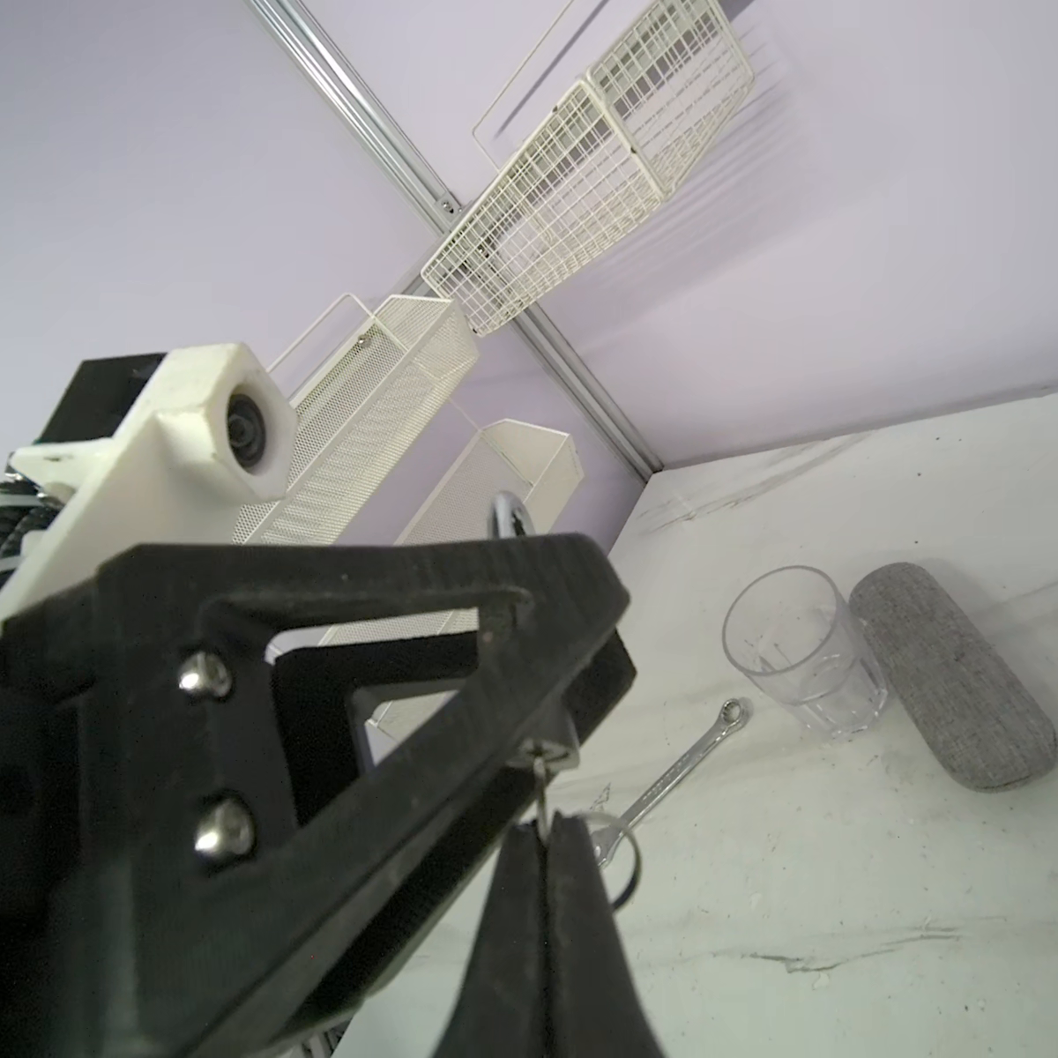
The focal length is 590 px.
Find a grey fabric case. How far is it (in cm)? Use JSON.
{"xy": [987, 733], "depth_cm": 32.1}
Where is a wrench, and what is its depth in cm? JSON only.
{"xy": [735, 711], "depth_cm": 48.3}
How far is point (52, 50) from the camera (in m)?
0.533
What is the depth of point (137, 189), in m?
0.557
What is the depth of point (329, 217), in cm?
65.2
